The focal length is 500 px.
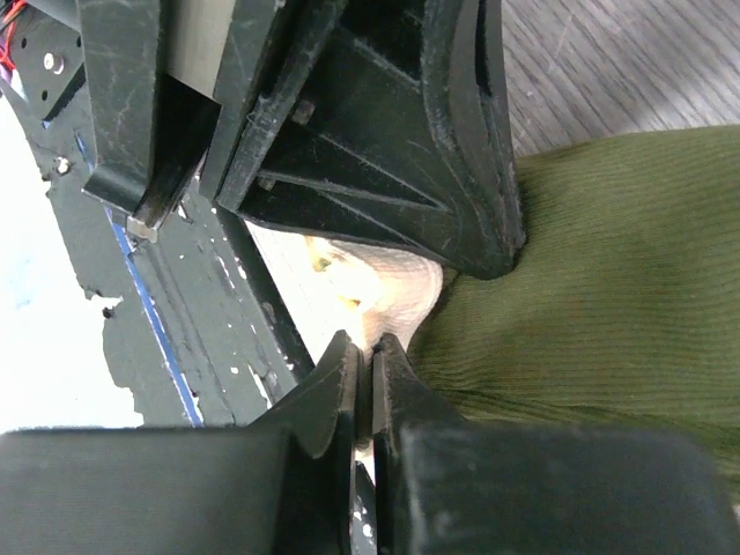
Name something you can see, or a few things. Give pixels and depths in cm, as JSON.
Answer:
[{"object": "wide cream waistband", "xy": [387, 289], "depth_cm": 14.0}]

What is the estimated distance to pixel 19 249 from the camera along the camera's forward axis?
30.2cm

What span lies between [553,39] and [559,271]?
0.07 meters

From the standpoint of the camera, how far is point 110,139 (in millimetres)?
85

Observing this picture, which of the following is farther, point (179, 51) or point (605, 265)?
point (605, 265)

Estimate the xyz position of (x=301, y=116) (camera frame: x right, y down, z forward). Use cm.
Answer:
(-1.3, -3.1, 9.6)

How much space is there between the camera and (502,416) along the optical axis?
145mm

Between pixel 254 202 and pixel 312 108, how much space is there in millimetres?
32

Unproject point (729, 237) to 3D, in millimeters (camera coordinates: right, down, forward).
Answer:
(87, -10, 119)

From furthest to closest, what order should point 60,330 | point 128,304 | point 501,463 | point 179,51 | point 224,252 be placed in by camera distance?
point 60,330
point 128,304
point 224,252
point 179,51
point 501,463

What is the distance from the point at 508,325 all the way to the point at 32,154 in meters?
0.29

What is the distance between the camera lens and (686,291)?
0.406 ft

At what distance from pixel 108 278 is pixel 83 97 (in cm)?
9.9

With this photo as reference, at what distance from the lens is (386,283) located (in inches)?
5.49

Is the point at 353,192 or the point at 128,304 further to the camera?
the point at 128,304

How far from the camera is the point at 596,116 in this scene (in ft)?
0.47

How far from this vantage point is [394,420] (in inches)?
3.22

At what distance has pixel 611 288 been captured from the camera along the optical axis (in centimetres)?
13.2
